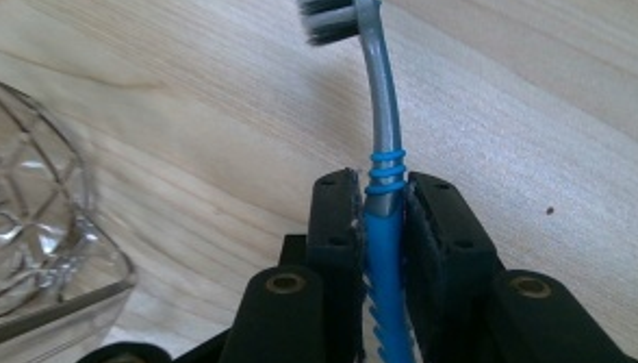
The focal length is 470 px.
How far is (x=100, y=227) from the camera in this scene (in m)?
0.14

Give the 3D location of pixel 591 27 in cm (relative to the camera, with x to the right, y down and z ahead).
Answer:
(8.3, -4.7, 14.0)

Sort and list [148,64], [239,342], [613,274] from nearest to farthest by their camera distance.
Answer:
[239,342] < [613,274] < [148,64]

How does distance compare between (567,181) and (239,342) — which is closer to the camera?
(239,342)

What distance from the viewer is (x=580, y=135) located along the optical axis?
135mm

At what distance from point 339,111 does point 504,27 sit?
2.23 inches

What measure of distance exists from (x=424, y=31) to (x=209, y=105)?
6.9 centimetres

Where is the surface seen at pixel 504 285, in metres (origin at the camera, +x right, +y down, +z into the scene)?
(0.029, 0.016, 0.071)

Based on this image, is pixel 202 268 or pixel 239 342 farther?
pixel 202 268

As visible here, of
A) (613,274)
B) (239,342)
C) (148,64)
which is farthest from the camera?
(148,64)

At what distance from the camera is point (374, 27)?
0.09 metres

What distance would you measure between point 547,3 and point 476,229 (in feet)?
0.32

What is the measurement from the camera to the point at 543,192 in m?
0.13

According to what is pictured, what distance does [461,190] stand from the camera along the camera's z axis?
0.445ft

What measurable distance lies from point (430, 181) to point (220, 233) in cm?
6.9

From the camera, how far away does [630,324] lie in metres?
0.13

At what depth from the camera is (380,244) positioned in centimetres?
9.5

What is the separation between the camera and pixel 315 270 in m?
0.08

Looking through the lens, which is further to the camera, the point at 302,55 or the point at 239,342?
the point at 302,55

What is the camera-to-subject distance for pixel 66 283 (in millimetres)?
137

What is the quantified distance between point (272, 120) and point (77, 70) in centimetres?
6.4

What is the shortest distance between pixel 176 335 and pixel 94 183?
0.05m

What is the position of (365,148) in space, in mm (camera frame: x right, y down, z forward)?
(14, -10, 140)
